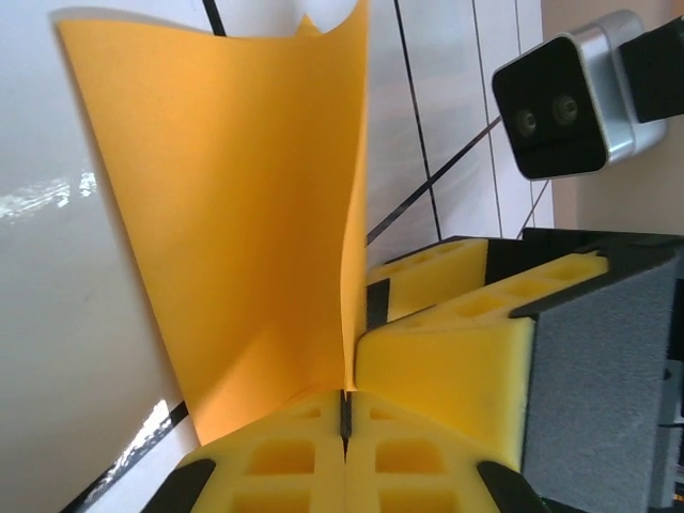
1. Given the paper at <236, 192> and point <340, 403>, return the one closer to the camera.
Point <340, 403> is nearer the lens.
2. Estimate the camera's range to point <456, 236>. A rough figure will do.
Depth: 0.17 meters.
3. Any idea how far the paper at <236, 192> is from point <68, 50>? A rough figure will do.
Close to 0.04 meters.
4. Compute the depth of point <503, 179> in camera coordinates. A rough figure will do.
Close to 0.31 meters.
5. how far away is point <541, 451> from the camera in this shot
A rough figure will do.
0.08 meters or so.
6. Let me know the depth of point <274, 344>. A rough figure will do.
I'd say 0.12 meters.
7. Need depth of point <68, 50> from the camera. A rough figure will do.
0.08 meters or so.
